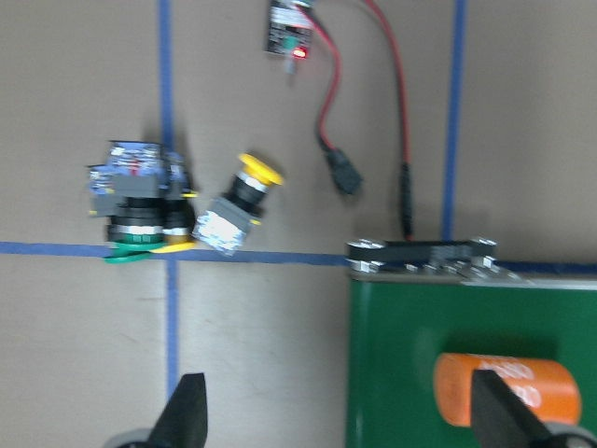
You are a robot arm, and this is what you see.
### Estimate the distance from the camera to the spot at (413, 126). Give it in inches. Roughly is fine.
15 in

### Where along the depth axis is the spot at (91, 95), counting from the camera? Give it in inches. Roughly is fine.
14 in

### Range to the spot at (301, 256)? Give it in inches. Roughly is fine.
15 in

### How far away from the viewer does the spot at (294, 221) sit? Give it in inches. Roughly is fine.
15 in

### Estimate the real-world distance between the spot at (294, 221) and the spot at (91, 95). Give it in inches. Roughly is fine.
8 in

